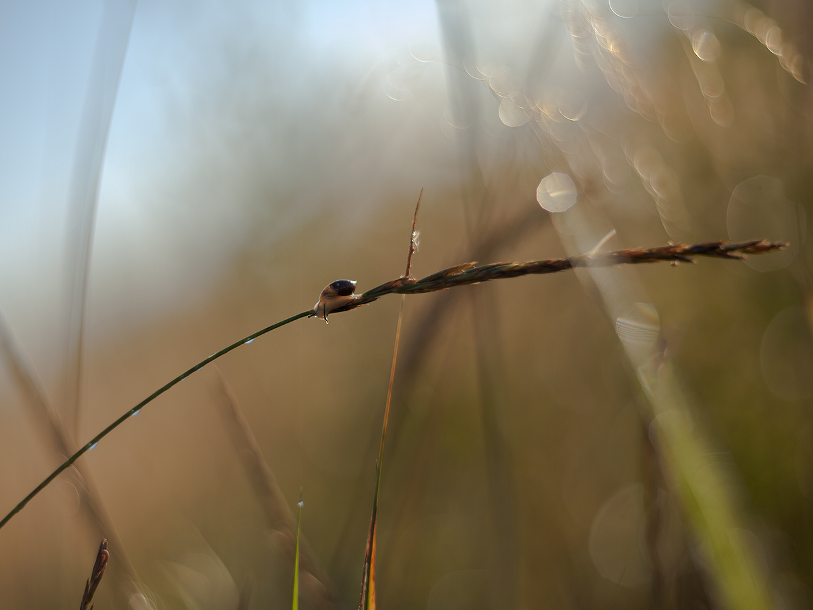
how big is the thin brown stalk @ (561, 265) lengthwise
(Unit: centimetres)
6 cm
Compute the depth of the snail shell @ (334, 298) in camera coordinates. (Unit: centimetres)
8 cm
